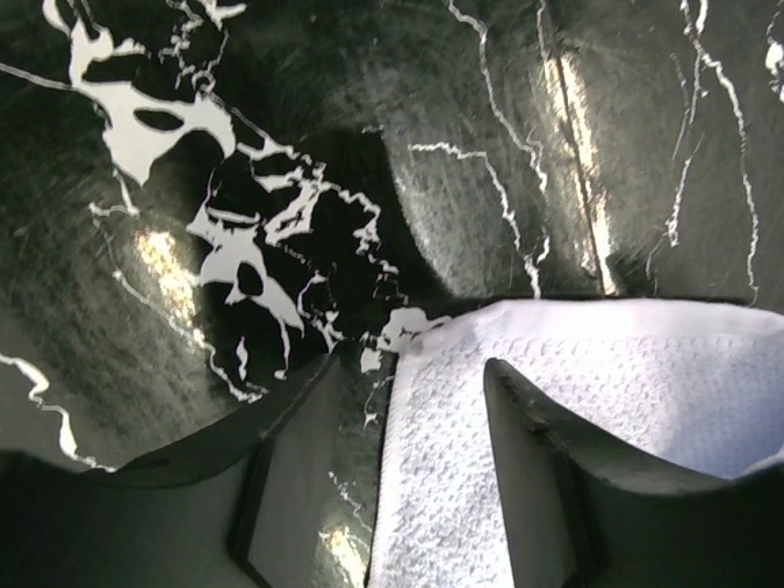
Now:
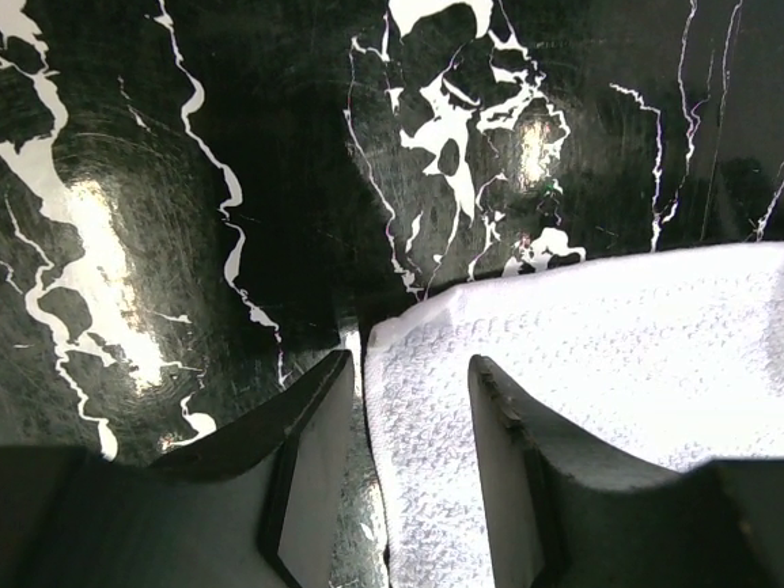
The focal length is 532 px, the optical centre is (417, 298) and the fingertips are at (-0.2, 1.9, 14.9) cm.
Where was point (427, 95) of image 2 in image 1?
[196, 230]
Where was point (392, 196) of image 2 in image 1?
[202, 333]
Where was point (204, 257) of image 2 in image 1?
[36, 443]
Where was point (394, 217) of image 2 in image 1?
[215, 352]
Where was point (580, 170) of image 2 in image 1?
[410, 242]
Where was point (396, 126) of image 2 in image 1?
[176, 270]
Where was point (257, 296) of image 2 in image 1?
[107, 459]
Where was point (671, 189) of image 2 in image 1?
[535, 226]
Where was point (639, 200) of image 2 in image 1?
[497, 249]
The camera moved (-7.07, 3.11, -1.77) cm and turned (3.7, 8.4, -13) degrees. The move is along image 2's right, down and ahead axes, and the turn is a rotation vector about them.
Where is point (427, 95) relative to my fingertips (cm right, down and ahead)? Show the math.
Same point in image 1: (196, 230)
Lens distortion: small
Corrected for the turn = (196, 230) rotated by (-3.7, -8.4, 13) degrees = (120, 201)
Parallax in x = 120 - 427 = -307 px
Pixels from centre = 120 - 417 = -297 px
Depth = (focal length * move right - pixels from centre * move ahead) / parallax = (532 * (-7.07) - (-297) * (-1.77)) / (-307) = (-3761.24 - 525.69) / (-307) = -4286.93 / (-307) = 14.0 cm
Right of the camera = (x - centre x) * depth / focal length = (427 - 417) * 14.0 / 532 = 0.3 cm
Down from the camera = (y - centre y) * depth / focal length = (95 - 298) * 14.0 / 532 = -5.3 cm
From the fingertips = (right, down, depth) - fingertips = (0.3, -5.3, 14.0) - (-0.2, 1.9, 14.9) = (0.5, -7.2, -0.9) cm
Between the fingers? no
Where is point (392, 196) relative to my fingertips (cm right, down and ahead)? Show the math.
Same point in image 1: (202, 333)
Lens distortion: small
Corrected for the turn = (202, 333) rotated by (-3.7, -8.4, 13) degrees = (98, 309)
Parallax in x = 98 - 392 = -294 px
Pixels from centre = 98 - 417 = -319 px
Depth = (focal length * move right - pixels from centre * move ahead) / parallax = (532 * (-7.07) - (-319) * (-1.77)) / (-294) = (-3761.24 - 564.63) / (-294) = -4325.87 / (-294) = 14.7 cm
Right of the camera = (x - centre x) * depth / focal length = (392 - 417) * 14.7 / 532 = -0.7 cm
Down from the camera = (y - centre y) * depth / focal length = (196 - 298) * 14.7 / 532 = -2.8 cm
From the fingertips = (right, down, depth) - fingertips = (-0.7, -2.8, 14.7) - (-0.2, 1.9, 14.9) = (-0.5, -4.7, -0.2) cm
Between the fingers? no
